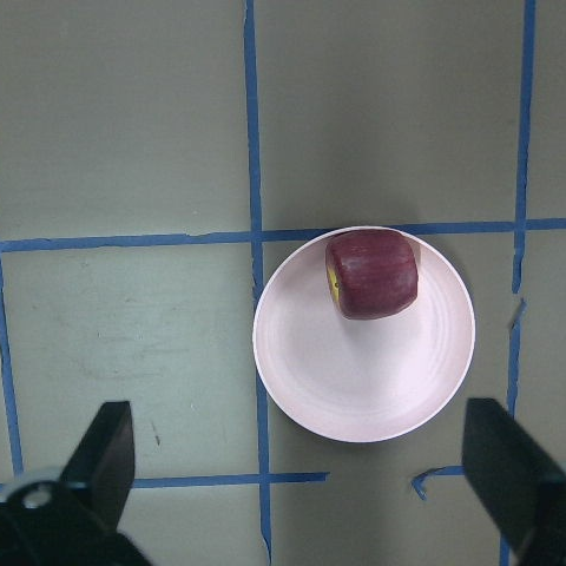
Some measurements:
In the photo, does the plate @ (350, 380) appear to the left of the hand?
nope

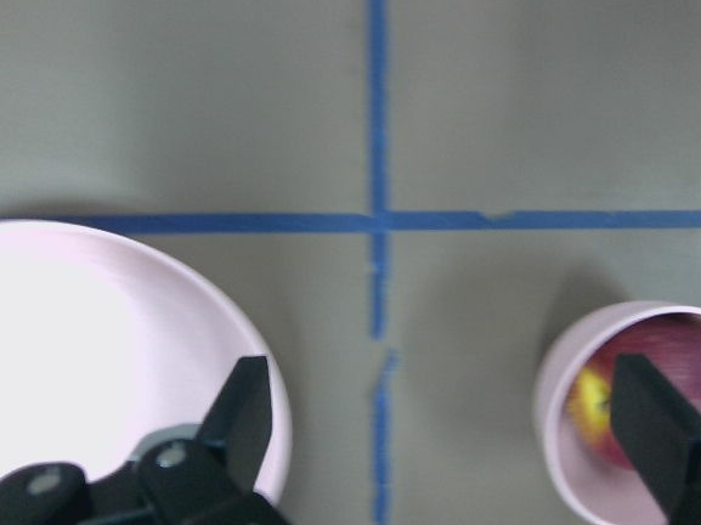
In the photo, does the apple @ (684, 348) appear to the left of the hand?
nope

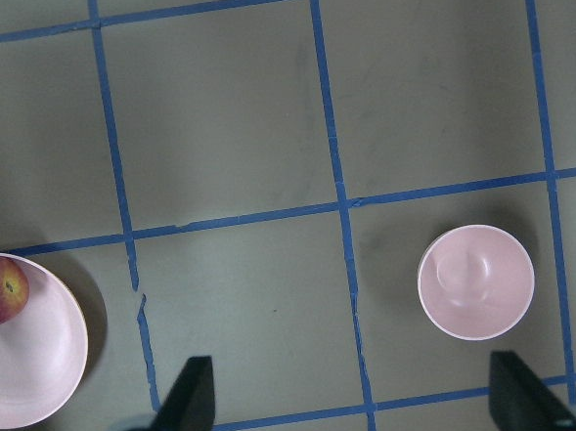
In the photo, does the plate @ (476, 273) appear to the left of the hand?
nope

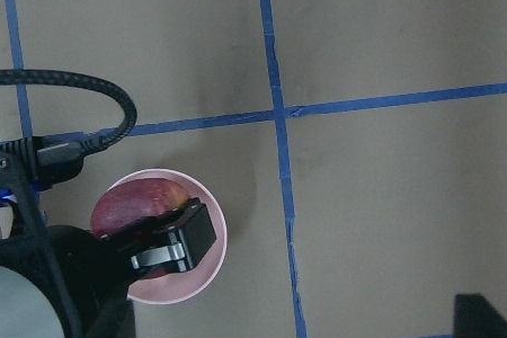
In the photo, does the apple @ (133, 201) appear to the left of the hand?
yep

